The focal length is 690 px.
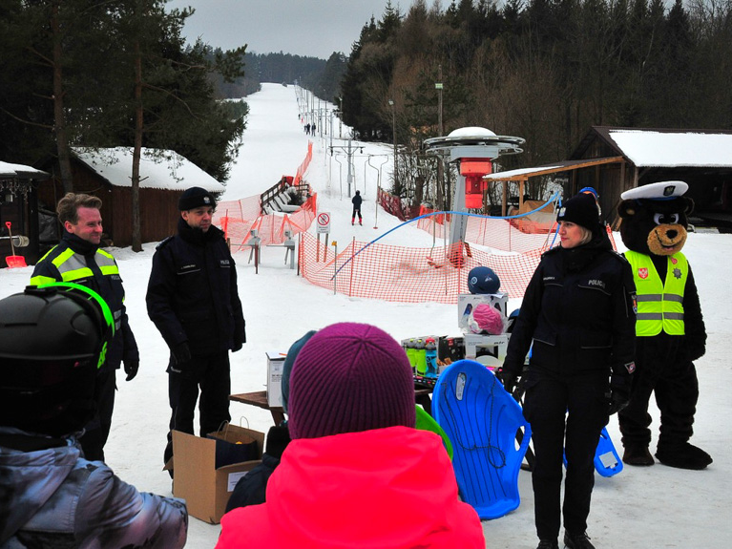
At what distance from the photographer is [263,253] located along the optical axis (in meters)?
22.6

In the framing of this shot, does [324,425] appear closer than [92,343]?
Yes

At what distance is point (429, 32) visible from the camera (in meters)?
65.3

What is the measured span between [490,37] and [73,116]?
46481 mm

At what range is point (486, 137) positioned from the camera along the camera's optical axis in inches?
633

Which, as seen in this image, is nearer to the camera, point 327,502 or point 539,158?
point 327,502

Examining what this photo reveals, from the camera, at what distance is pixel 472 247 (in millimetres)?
21192

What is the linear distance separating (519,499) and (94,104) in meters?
22.2

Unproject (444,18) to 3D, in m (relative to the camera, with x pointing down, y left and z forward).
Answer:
(-24.95, -7.63, 67.70)

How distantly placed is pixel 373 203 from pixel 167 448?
1523 inches

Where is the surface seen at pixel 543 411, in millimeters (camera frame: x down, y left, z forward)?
(739, -960, 3770)

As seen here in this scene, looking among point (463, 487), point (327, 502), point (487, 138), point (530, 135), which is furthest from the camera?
point (530, 135)

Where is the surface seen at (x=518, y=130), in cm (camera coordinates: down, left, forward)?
(-866, -917, 4179)

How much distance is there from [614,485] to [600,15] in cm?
5177

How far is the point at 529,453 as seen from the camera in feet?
17.0

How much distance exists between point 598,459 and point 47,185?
83.7 ft

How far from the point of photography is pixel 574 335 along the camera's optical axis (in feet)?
12.2

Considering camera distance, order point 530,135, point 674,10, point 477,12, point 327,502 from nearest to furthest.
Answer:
point 327,502
point 530,135
point 674,10
point 477,12

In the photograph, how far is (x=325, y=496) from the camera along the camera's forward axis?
4.17 feet

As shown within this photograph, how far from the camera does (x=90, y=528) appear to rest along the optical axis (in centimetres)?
159

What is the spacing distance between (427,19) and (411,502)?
2848 inches

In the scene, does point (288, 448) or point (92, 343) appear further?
point (92, 343)

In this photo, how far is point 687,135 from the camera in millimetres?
27698
